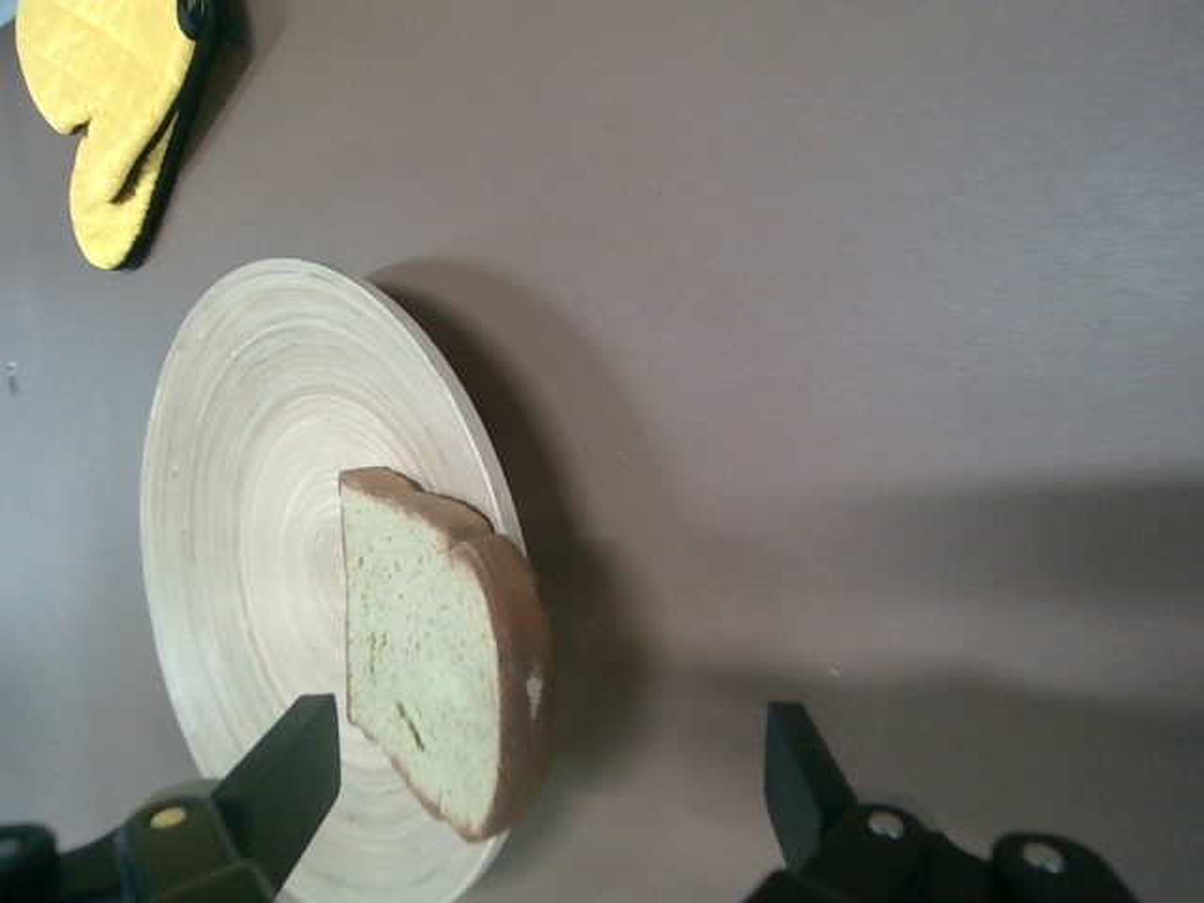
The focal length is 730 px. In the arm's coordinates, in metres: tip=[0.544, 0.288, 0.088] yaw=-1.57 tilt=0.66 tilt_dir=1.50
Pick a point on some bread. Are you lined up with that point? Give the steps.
Bread: pixel (448, 644)
Going straight down, the gripper lands at: (747, 616)
Offset right in the image ≈ -0.085 m
Offset up in the image ≈ -0.011 m
Image right, in the arm's axes = (cos(yaw), sin(yaw)) = (cos(-1.57), sin(-1.57)) = (0.001, -1.000)
Image up, in the arm's axes = (-sin(yaw), cos(yaw)) = (1.000, 0.001)
Move = offset right * image right + offset up * image up = -0.085 * (0.001, -1.000) + (-0.011) * (1.000, 0.001) = (-0.011, 0.085) m
Goal = tip + move = (0.544, 0.288) + (-0.011, 0.085) = (0.533, 0.373) m
Length of the move = sqrt((-0.011)^2 + 0.085^2) = 0.086 m
Lined up (within 0.02 m)? 0.086 >= 0.02, so no
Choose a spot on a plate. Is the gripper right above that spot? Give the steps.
Plate: pixel (298, 377)
Going straight down, the gripper lands at: (747, 616)
Offset right in the image ≈ -0.227 m
Offset up in the image ≈ 0.084 m
Image right, in the arm's axes = (cos(yaw), sin(yaw)) = (cos(-1.57), sin(-1.57)) = (0.001, -1.000)
Image up, in the arm's axes = (-sin(yaw), cos(yaw)) = (1.000, 0.001)
Move = offset right * image right + offset up * image up = -0.227 * (0.001, -1.000) + 0.084 * (1.000, 0.001) = (0.084, 0.227) m
Goal = tip + move = (0.544, 0.288) + (0.084, 0.227) = (0.628, 0.515) m
Length of the move = sqrt(0.084^2 + 0.227^2) = 0.242 m
Lined up (within 0.02 m)? 0.242 >= 0.02, so no
